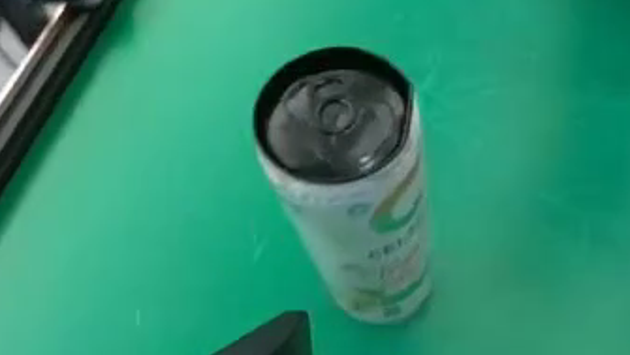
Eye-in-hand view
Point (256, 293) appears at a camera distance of 0.351 m.
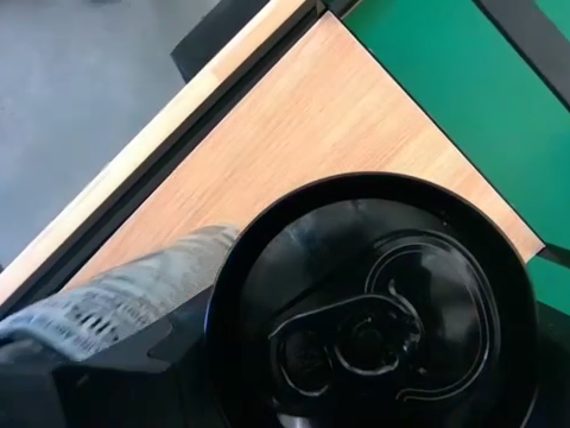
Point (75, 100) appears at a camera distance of 1.208 m.
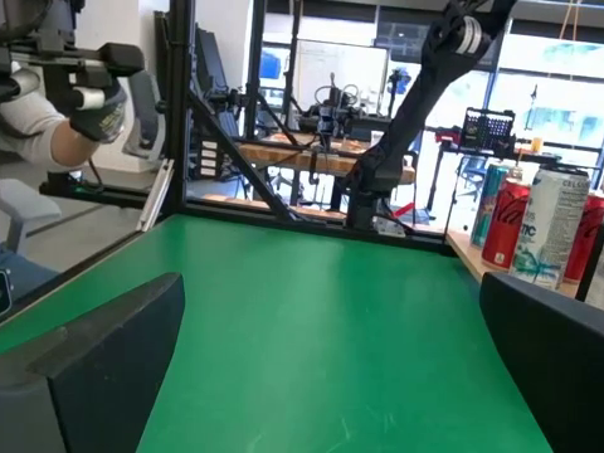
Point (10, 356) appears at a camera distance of 0.063 m.
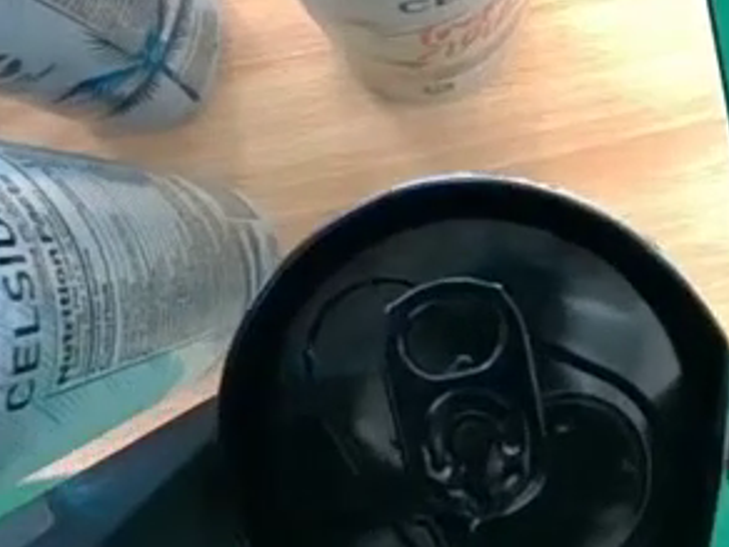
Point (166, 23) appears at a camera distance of 0.203 m.
